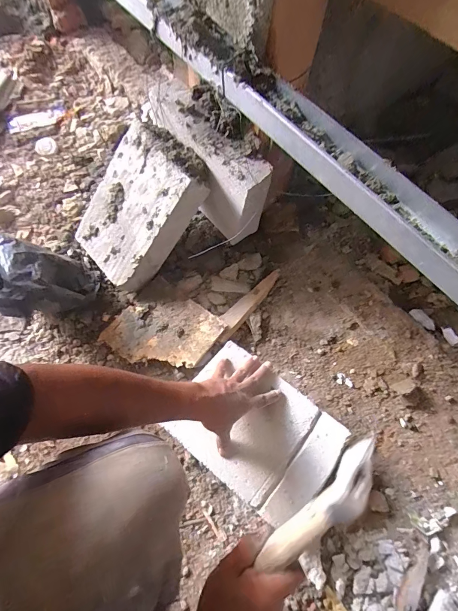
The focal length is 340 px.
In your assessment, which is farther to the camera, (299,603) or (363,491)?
(299,603)

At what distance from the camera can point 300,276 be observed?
2.520ft

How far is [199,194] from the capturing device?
2.154 feet

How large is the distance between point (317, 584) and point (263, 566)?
10.74 inches

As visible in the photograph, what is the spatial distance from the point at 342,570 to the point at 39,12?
1.413 m

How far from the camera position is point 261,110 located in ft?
1.515

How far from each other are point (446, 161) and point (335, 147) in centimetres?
60.8

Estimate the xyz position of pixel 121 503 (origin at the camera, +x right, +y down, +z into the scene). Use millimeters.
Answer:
(-97, 178, 304)

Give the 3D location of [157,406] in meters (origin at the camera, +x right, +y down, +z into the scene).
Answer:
(-0.092, 0.130, 0.432)

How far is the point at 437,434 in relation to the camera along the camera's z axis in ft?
2.080

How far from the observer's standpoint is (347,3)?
1.916ft

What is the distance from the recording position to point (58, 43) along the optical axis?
95.0 centimetres

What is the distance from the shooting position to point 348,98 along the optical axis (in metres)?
0.801

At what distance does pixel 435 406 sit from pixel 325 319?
0.866 ft

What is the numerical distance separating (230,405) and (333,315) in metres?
0.344

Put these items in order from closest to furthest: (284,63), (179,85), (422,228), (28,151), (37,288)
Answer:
(422,228) < (284,63) < (37,288) < (179,85) < (28,151)

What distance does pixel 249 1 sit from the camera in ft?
1.411

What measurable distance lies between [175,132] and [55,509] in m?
0.633

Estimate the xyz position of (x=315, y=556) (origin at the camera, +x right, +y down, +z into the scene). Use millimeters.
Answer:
(143, 414, 557)

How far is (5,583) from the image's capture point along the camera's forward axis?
0.276 meters

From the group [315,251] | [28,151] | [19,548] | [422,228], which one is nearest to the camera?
[19,548]

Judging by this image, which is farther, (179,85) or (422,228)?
(179,85)
